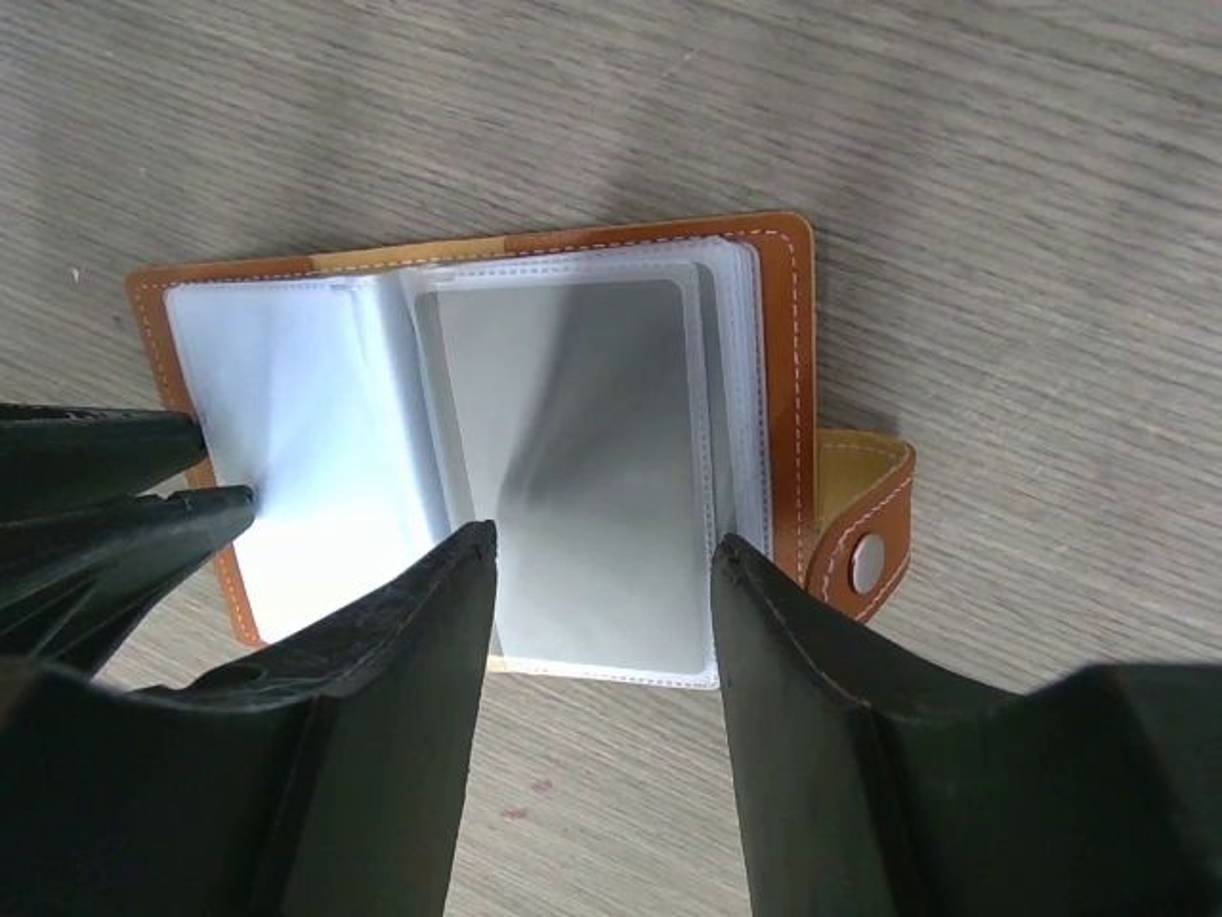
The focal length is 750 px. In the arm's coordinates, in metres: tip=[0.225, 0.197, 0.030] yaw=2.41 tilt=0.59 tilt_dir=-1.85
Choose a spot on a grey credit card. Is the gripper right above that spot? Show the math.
Grey credit card: pixel (573, 459)
Where the gripper would land: (609, 534)
Offset right in the image ≈ -0.008 m
Offset up in the image ≈ 0.016 m
Image right, in the arm's axes = (cos(yaw), sin(yaw)) = (cos(2.41), sin(2.41)) = (-0.744, 0.668)
Image up, in the arm's axes = (-sin(yaw), cos(yaw)) = (-0.668, -0.744)
Move = offset right × image right + offset up × image up = -0.008 × (-0.744, 0.668) + 0.016 × (-0.668, -0.744) = (-0.005, -0.017) m
New position = tip + move = (0.225, 0.197) + (-0.005, -0.017) = (0.220, 0.180) m
Distance to move = √((-0.005)² + (-0.017)²) = 0.018 m
Lined up (within 0.02 m)? 0.018 < 0.02, so yes
